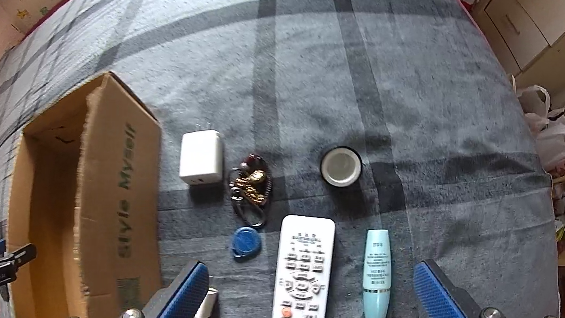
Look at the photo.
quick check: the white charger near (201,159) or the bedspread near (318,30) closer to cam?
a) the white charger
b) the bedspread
a
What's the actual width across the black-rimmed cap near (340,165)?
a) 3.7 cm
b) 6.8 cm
a
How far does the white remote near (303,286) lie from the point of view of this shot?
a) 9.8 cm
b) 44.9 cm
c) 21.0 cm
c
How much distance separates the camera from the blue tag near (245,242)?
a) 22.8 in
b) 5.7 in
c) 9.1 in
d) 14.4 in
c
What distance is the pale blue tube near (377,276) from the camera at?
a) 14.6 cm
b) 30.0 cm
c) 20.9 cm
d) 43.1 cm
c
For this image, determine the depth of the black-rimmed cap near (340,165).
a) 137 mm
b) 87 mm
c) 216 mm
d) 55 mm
c
